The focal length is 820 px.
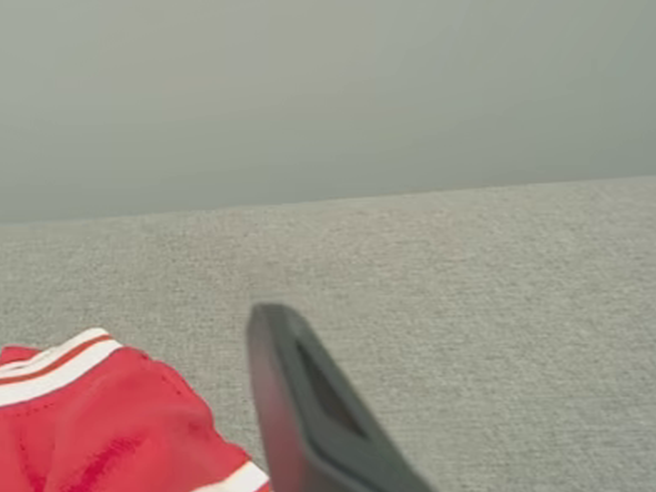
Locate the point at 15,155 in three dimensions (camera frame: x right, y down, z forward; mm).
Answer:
(-236, -71, 609)

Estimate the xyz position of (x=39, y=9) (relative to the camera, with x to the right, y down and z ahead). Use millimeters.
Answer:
(-198, -170, 556)

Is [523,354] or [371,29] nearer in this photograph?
[523,354]

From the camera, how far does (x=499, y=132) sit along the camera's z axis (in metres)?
0.642

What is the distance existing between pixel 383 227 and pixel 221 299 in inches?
4.11

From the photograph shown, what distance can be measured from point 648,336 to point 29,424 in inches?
9.21

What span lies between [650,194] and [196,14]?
0.958ft

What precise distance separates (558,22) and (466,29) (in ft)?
0.185

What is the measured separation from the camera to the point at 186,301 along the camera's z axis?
1.154ft

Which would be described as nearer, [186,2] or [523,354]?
[523,354]

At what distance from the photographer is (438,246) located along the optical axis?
0.406 metres

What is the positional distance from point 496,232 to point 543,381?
0.114 m

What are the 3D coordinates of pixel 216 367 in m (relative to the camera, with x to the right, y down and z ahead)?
(-0.040, 0.045, 0.310)

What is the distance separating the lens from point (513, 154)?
65.0cm

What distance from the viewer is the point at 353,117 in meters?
0.623

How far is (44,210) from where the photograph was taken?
2.075 feet

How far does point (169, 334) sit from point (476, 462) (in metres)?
0.118

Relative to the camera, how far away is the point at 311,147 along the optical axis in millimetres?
631

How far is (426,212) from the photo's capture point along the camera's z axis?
1.452 ft

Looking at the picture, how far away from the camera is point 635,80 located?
636 mm
